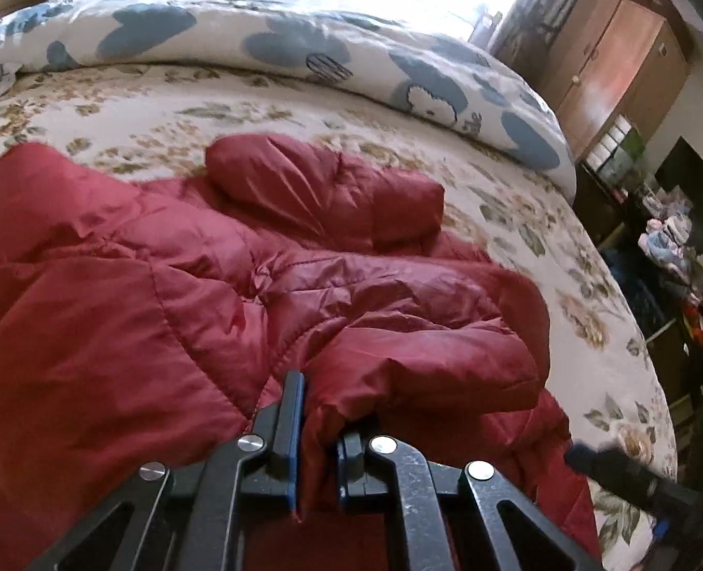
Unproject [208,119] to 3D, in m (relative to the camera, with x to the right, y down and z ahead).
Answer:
(-0.201, -0.248, 0.388)

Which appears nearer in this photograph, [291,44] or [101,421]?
[101,421]

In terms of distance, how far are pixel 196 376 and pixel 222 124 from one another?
39.7 centimetres

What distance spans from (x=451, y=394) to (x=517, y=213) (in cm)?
59.2

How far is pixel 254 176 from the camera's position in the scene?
258 millimetres

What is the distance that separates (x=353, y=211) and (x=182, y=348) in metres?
0.202

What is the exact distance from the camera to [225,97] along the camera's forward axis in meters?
0.449

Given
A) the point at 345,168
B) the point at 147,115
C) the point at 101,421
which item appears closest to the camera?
the point at 101,421

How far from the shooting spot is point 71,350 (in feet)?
0.341

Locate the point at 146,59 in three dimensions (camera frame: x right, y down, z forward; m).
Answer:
(-0.410, -0.490, 0.441)

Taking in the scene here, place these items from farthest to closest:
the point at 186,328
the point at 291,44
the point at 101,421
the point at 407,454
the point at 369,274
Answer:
the point at 291,44
the point at 369,274
the point at 186,328
the point at 101,421
the point at 407,454

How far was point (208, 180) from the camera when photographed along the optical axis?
255 millimetres

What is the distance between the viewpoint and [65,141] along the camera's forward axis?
263mm

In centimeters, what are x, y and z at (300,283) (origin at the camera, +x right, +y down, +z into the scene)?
(-2.6, -0.1, 16.5)

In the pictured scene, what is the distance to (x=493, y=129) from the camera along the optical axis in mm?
741

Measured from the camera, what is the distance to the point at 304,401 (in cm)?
10.0

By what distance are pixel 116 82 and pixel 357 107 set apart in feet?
1.615

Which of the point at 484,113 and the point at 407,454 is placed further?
the point at 484,113

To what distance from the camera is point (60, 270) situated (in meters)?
0.116

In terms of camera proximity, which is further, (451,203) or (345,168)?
(451,203)

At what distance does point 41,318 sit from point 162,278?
73 millimetres

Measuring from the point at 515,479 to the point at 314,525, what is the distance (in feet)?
0.546

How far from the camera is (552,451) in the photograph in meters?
0.221
